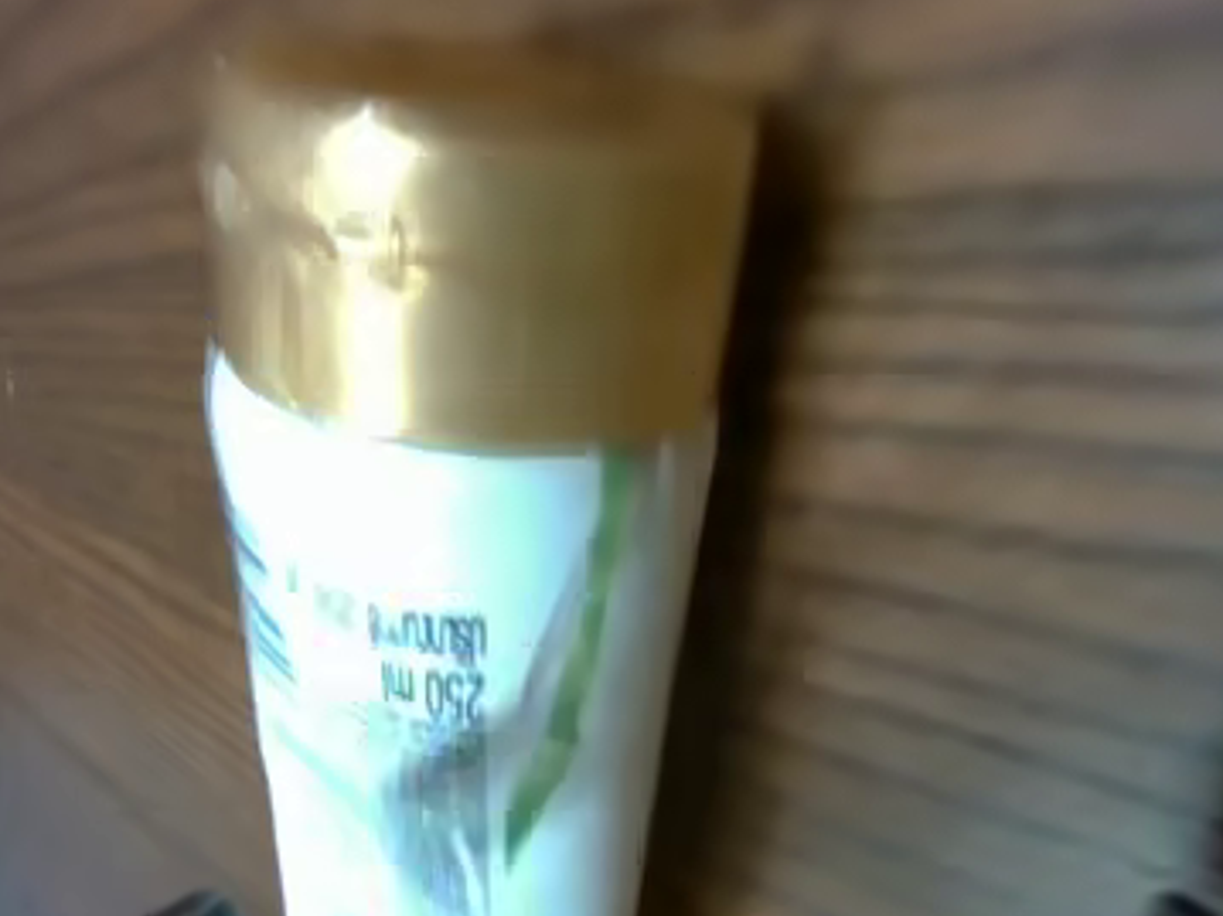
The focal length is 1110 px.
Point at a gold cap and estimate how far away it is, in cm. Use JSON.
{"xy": [478, 199], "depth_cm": 8.1}
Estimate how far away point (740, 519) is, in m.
0.126
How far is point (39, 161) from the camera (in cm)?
21.3
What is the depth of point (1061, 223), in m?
0.095
